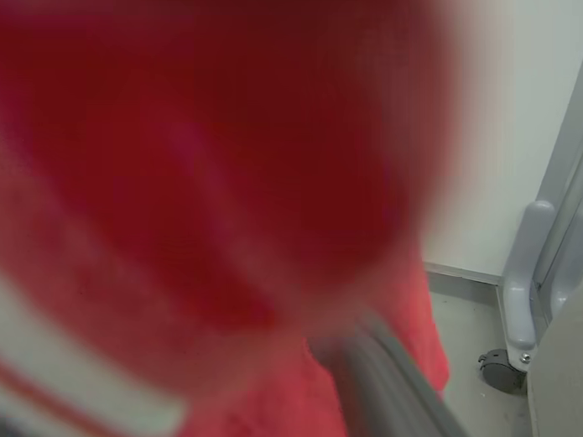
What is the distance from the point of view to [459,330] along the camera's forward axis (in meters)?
0.819

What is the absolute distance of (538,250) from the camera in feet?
2.563

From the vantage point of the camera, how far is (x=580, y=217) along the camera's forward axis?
74.0 cm

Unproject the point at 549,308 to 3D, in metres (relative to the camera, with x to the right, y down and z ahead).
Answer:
(0.409, 0.145, 0.774)

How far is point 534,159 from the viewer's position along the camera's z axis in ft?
2.389

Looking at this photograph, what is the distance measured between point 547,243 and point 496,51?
32.5 centimetres

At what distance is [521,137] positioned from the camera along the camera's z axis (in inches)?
28.23

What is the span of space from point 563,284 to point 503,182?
0.646 feet

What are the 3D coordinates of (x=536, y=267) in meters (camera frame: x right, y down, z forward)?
(0.402, 0.081, 0.796)

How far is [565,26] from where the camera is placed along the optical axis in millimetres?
635

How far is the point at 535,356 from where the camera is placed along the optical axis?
0.595m

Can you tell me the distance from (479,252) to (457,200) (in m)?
0.108

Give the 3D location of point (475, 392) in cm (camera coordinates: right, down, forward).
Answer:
(27.3, 26.6, 70.7)

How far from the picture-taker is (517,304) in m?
0.774

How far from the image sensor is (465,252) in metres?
0.830
